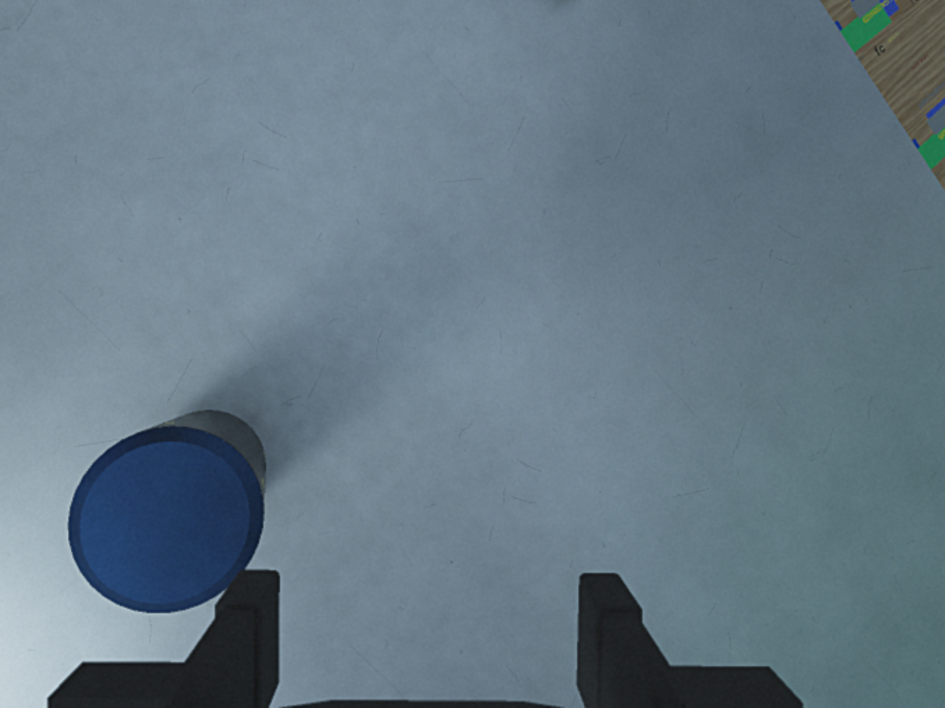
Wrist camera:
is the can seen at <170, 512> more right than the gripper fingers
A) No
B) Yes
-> A
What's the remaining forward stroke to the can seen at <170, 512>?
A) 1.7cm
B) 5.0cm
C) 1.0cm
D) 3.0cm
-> B
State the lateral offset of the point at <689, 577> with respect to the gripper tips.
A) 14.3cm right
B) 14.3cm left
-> A
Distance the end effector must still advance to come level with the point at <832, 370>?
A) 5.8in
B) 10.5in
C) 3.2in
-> B
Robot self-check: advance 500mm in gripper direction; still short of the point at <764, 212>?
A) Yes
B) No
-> B
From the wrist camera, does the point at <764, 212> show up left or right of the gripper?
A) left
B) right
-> B
